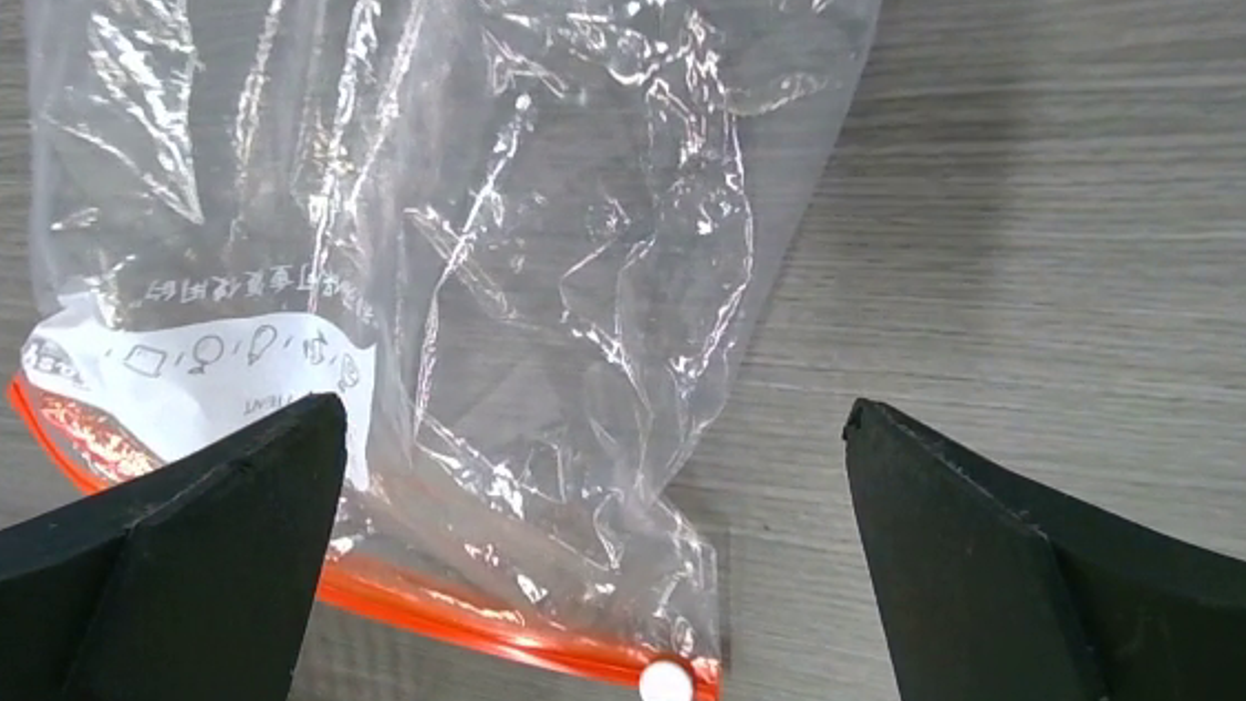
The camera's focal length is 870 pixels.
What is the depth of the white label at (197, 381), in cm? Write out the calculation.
True size: about 10.6 cm
Opposite edges: (23, 356), (371, 407)
Size in pixels = sqrt((371 - 23)^2 + (407 - 356)^2) = 352 px
Distance = focal length * true size / size in pixels = 870 * 10.6 / 352 = 26.2 cm
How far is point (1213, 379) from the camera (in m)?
0.190
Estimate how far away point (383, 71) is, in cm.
25.6
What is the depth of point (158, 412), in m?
0.255
